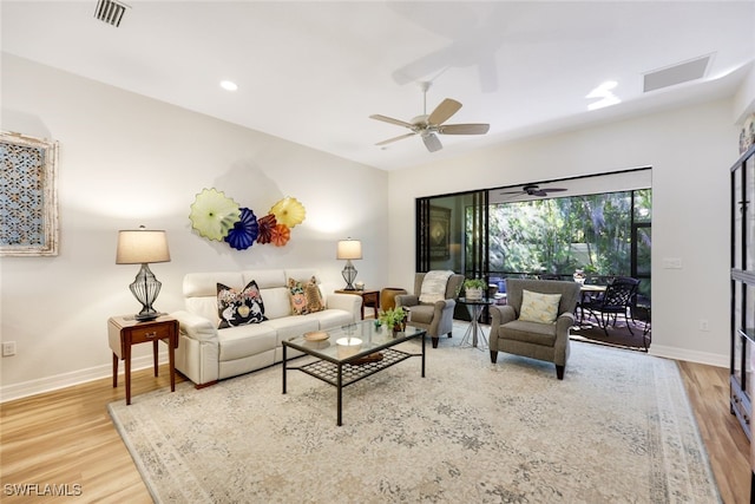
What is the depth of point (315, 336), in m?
2.76
